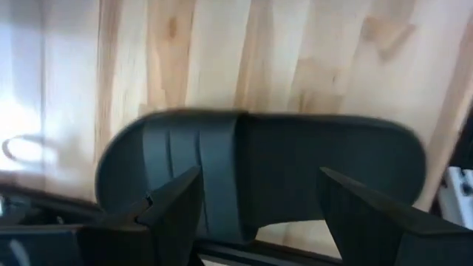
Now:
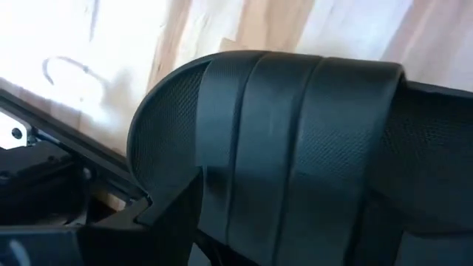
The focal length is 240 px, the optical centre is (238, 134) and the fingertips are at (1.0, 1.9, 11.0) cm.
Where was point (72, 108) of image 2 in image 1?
[36, 174]
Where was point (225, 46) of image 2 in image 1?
[142, 109]
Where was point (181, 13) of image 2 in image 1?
[107, 90]
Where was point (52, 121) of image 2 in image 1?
[20, 190]
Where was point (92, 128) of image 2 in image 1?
[57, 186]
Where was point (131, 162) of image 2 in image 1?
[100, 201]
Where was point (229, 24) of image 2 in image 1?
[140, 94]
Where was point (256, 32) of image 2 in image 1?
[159, 95]
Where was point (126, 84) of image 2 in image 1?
[77, 146]
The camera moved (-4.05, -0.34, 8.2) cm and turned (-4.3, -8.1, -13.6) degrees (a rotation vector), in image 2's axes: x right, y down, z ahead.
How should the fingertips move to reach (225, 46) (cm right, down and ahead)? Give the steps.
In image 1: (142, 109)
Lens distortion: small
Corrected for the turn = (142, 109) rotated by (4.3, 8.1, 13.6) degrees = (188, 75)
Disparity in x = 188 - 225 = -37 px
Pixels from centre = 188 - 238 = -50 px
Depth = (focal length * move right - pixels from centre * move ahead) / disparity = (240 * (-4.05) - (-50) * 8.2) / (-37) = (-972 - (-410)) / (-37) = -562 / (-37) = 15.2 cm
Right of the camera = (x - centre x) * depth / focal length = (225 - 238) * 15.2 / 240 = -0.8 cm
Down from the camera = (y - centre y) * depth / focal length = (46 - 134) * 15.2 / 240 = -5.6 cm
Offset = (right, down, depth) - fingertips = (-0.8, -5.6, 15.2) - (1.0, 1.9, 11.0) = (-1.8, -7.5, 4.2) cm
Is that point where the fingertips would close? no
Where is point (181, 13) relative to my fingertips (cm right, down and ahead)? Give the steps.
In image 1: (107, 90)
Lens distortion: small
Corrected for the turn = (107, 90) rotated by (4.3, 8.1, 13.6) degrees = (161, 50)
Disparity in y = 50 - 13 = 37 px
Pixels from centre = 50 - 134 = -84 px
Depth = (focal length * move down - pixels from centre * move ahead) / disparity = (240 * (-0.34) - (-84) * 8.2) / 37 = (-81.6 - (-688.8)) / 37 = 607.2 / 37 = 16.4 cm
Right of the camera = (x - centre x) * depth / focal length = (181 - 238) * 16.4 / 240 = -3.9 cm
Down from the camera = (y - centre y) * depth / focal length = (13 - 134) * 16.4 / 240 = -8.3 cm
Offset = (right, down, depth) - fingertips = (-3.9, -8.3, 16.4) - (1.0, 1.9, 11.0) = (-4.9, -10.2, 5.4) cm
Is that point where the fingertips would close? no
